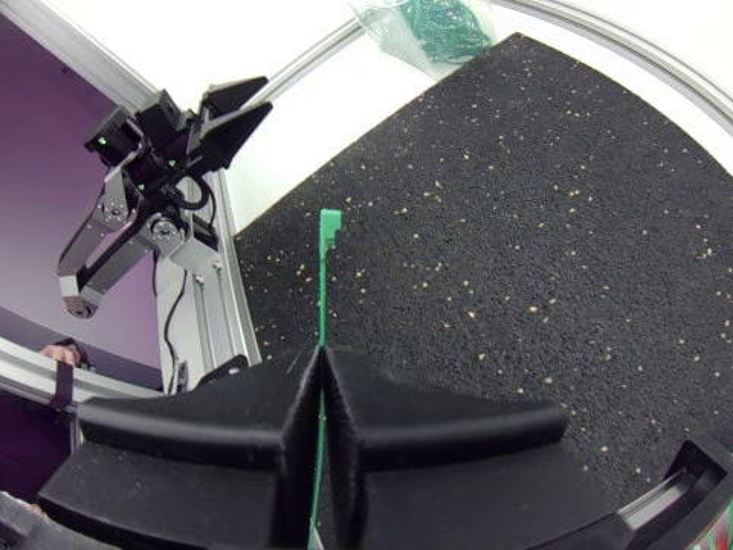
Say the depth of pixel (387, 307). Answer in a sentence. Looking through the camera, pixel (387, 307) is about 35.9 cm away.
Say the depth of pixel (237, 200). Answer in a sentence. Looking through the camera, pixel (237, 200) is about 59.4 cm away.
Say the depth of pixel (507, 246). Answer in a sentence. Looking through the camera, pixel (507, 246) is about 32.3 cm away.
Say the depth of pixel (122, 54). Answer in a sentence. Looking through the camera, pixel (122, 54) is about 49.2 cm away.
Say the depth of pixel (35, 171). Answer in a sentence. Looking through the camera, pixel (35, 171) is about 120.6 cm away.
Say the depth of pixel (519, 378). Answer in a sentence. Looking through the camera, pixel (519, 378) is about 27.2 cm away.
